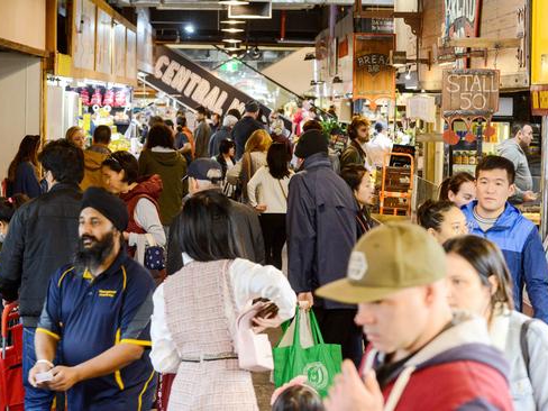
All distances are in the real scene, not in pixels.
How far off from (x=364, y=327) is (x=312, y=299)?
4147 mm

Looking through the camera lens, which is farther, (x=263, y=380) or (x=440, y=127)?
(x=440, y=127)

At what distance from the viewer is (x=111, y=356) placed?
4.51 m

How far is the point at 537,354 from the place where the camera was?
11.1ft

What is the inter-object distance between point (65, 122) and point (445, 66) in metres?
5.06

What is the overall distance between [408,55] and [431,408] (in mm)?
16313

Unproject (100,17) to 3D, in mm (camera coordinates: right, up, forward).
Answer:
(-2788, 3024, 17095)

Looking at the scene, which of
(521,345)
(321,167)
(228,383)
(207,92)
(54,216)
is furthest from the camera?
(207,92)

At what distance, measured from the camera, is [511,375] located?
3.39 meters

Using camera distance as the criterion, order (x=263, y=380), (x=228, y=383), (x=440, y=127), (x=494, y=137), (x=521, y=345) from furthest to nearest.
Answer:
(x=440, y=127)
(x=494, y=137)
(x=263, y=380)
(x=228, y=383)
(x=521, y=345)

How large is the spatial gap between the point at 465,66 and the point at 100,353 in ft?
29.2

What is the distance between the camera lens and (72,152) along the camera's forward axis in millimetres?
5797

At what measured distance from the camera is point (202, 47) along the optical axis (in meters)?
41.0

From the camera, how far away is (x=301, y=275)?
257 inches

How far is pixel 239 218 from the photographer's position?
6.89 metres

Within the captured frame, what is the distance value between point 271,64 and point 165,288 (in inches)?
1501

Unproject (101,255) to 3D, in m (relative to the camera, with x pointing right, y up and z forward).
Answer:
(-0.75, -0.22, 4.65)

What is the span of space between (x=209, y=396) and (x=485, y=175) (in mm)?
2386

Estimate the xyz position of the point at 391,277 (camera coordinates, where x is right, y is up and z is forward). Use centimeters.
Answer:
(24, -15, 222)

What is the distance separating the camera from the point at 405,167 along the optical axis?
15589 millimetres

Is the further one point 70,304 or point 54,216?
point 54,216

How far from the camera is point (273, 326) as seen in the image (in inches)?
158

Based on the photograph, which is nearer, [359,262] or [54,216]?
[359,262]
